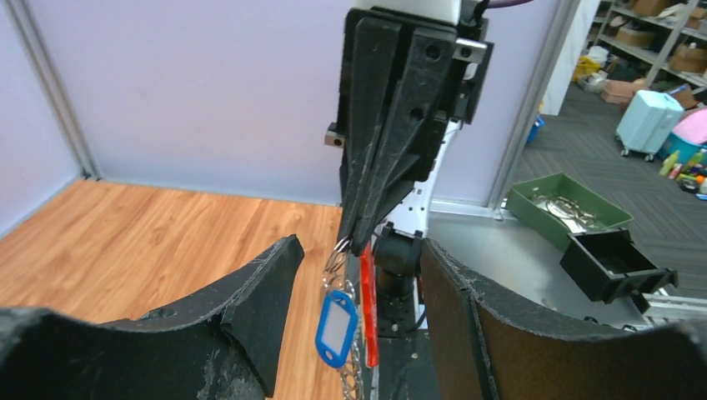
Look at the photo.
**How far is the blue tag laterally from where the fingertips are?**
1.1 centimetres left

